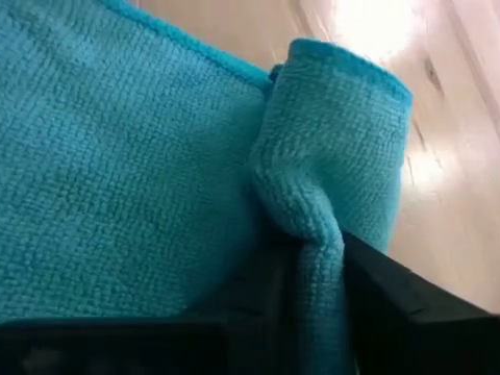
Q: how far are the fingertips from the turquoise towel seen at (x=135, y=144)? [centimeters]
6.8

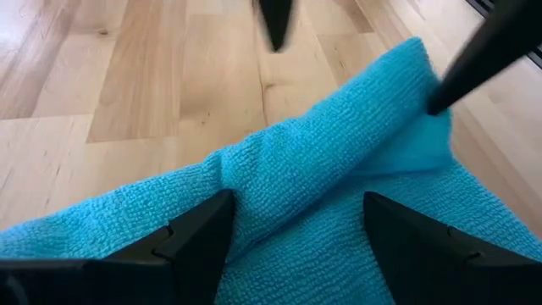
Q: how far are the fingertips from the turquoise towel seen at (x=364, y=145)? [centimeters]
3.4

